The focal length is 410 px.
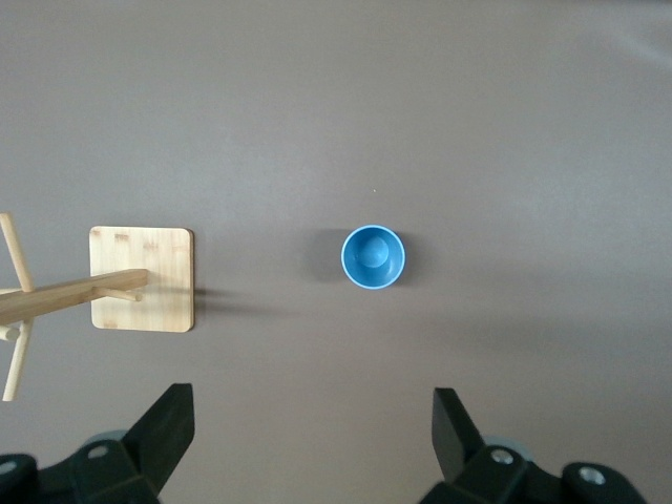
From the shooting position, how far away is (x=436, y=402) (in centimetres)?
14.6

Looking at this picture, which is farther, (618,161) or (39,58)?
(39,58)

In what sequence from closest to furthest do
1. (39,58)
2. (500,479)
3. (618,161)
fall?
(500,479), (618,161), (39,58)

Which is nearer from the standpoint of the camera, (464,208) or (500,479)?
(500,479)

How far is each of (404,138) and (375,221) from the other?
0.13 metres

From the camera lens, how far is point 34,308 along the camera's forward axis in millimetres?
401

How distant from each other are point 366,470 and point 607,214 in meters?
0.53

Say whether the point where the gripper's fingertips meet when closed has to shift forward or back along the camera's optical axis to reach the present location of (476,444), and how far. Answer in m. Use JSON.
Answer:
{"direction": "back", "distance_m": 0.050}

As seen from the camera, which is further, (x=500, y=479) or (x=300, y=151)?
(x=300, y=151)

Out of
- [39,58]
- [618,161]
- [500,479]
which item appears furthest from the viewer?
[39,58]

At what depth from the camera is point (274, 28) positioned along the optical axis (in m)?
0.59

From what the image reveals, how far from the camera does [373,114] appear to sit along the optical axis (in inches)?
23.23

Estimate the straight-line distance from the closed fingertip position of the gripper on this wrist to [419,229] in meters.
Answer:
0.47

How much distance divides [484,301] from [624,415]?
0.27 metres

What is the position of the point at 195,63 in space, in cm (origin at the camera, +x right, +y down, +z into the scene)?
(-21.3, -28.6, 59.9)

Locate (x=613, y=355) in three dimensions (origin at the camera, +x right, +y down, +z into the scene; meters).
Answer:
(0.406, 0.146, 0.596)

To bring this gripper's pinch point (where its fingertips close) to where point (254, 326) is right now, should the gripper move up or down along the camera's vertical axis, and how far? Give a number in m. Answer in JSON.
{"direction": "down", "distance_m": 0.044}

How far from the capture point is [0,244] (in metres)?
0.64

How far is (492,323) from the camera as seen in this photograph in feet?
1.98

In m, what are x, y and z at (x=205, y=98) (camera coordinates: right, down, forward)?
(-0.199, -0.236, 0.602)

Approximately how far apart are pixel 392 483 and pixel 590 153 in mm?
575

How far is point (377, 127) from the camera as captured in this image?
0.59m

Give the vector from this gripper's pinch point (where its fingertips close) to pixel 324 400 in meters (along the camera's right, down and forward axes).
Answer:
(-0.012, 0.160, 0.463)

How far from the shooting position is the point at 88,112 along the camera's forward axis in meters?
0.61

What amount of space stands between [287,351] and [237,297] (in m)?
0.11

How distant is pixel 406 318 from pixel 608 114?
16.04 inches

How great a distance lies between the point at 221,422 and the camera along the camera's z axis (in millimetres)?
641
